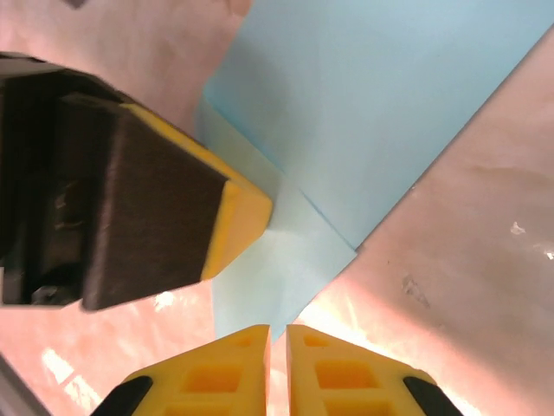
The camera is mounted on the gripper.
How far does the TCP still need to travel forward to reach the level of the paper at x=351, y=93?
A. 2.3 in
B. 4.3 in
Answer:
A
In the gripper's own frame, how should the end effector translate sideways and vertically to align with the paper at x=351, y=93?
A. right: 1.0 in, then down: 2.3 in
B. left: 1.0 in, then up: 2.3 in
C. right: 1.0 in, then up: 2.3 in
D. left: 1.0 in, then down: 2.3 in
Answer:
C
